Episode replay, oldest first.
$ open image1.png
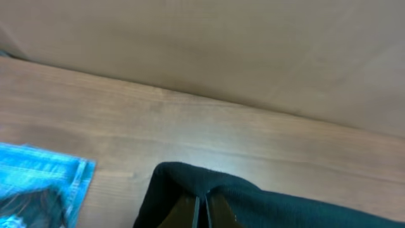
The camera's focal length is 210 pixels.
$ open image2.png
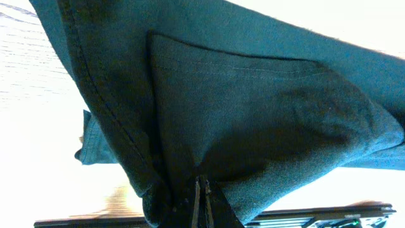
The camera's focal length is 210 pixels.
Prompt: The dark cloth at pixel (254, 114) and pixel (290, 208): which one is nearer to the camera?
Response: dark cloth at pixel (254, 114)

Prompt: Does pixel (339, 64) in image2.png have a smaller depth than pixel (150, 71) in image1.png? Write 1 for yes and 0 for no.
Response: 1

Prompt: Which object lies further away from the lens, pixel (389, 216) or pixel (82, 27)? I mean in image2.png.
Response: pixel (389, 216)

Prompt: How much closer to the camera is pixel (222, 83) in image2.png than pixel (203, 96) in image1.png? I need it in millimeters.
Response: 459

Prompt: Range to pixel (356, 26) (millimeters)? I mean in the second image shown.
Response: 173

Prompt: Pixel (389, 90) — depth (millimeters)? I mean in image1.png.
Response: 524

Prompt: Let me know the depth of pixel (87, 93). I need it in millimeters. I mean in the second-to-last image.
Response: 552

